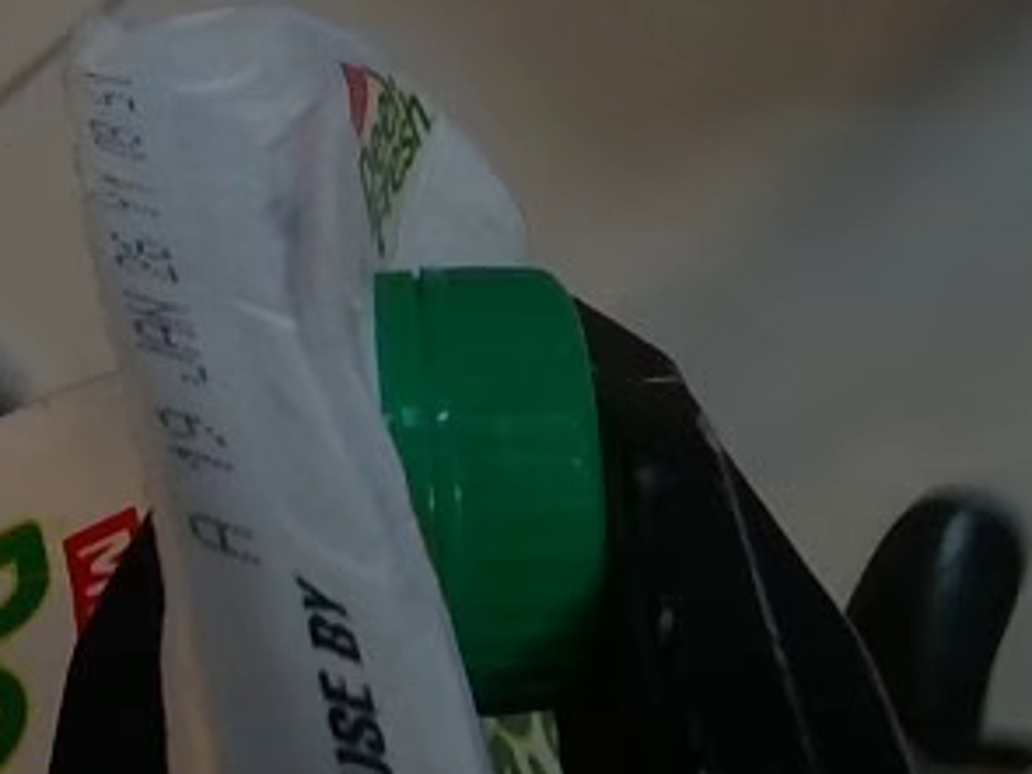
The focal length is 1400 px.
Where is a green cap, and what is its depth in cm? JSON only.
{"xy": [488, 467], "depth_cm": 7.3}
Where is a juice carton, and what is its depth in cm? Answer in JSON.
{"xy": [246, 516], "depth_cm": 6.5}
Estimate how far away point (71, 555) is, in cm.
12.0
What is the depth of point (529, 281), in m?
0.084
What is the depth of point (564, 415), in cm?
7.5
